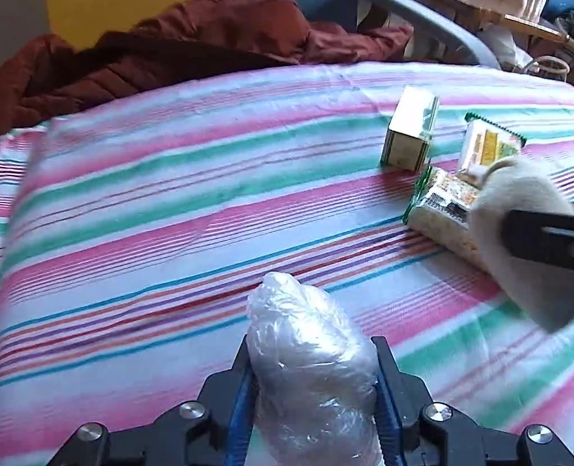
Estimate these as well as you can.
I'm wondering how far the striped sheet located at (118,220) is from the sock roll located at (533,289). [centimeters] Roughly 22.3 cm.
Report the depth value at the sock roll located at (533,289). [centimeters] I'd estimate 11.4 cm.
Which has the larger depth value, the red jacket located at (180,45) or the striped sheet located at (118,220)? The red jacket is further.
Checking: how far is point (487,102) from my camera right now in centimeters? Somewhere near 32.1 cm.
